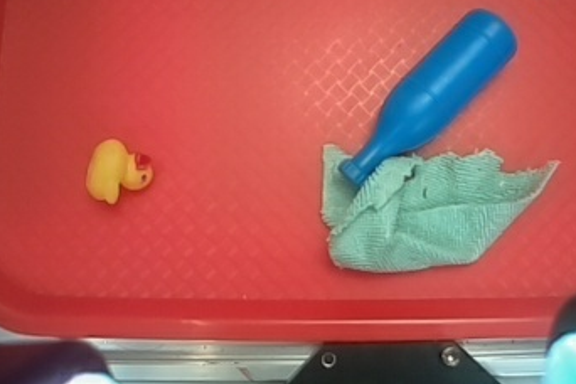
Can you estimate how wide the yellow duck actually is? 2.7 centimeters
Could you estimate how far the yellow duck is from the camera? 27.3 centimeters
